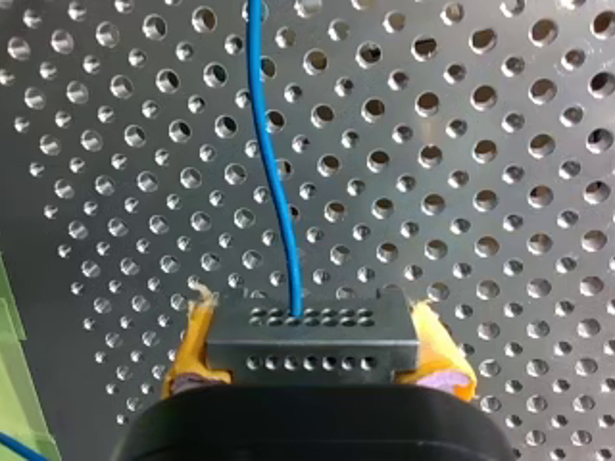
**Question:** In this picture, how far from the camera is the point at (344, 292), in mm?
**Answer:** ~260 millimetres

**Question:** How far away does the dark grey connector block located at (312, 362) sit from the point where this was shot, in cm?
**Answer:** ~11.1 centimetres

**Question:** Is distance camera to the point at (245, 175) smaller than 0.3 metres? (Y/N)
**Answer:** Y

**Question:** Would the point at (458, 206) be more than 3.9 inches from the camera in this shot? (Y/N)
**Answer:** Y

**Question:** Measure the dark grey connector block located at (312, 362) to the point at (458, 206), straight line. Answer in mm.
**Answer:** ~141 millimetres

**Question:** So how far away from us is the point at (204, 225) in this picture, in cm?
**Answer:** ~25.8 centimetres

